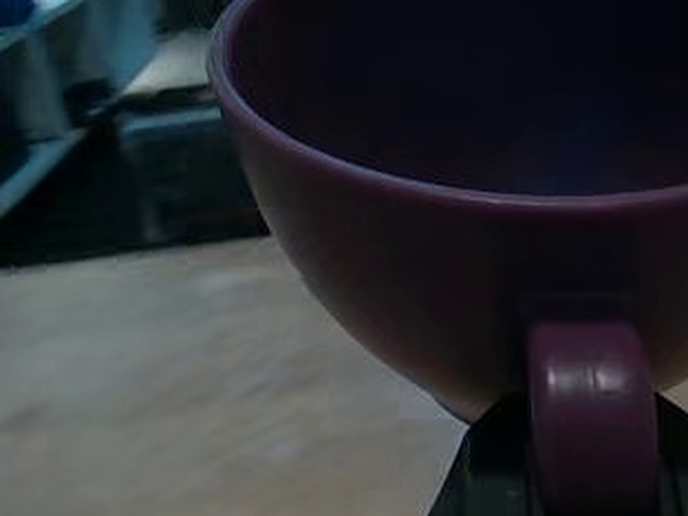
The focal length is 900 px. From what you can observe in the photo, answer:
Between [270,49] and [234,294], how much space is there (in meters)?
0.170

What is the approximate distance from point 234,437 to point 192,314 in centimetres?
7.4

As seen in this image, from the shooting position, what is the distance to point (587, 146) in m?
0.175

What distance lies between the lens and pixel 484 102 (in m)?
0.179

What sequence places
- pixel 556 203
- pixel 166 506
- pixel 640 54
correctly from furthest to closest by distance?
1. pixel 166 506
2. pixel 640 54
3. pixel 556 203

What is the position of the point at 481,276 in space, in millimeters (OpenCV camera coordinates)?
(14, 2, 92)

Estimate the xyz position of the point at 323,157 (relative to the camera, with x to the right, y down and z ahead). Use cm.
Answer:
(-0.2, -1.0, 9.6)

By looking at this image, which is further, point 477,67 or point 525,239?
point 477,67

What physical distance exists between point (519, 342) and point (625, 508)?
0.025 meters

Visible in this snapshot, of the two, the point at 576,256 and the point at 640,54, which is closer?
the point at 576,256

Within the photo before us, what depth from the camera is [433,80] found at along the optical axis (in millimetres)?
175

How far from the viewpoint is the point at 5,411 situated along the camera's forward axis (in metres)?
0.269

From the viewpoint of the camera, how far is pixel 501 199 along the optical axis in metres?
0.086

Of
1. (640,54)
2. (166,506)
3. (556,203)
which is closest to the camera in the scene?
(556,203)

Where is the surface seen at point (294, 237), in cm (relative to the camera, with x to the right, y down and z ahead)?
(-0.6, -0.2, 11.1)

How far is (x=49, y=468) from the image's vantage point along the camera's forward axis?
240 mm

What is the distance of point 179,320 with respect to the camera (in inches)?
11.73

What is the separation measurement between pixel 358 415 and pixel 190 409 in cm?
4.9

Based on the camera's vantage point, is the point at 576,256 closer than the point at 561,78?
Yes

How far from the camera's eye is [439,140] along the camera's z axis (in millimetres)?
178

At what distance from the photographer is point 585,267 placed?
0.088 meters

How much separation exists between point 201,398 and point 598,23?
0.489ft

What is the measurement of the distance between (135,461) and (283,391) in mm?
42
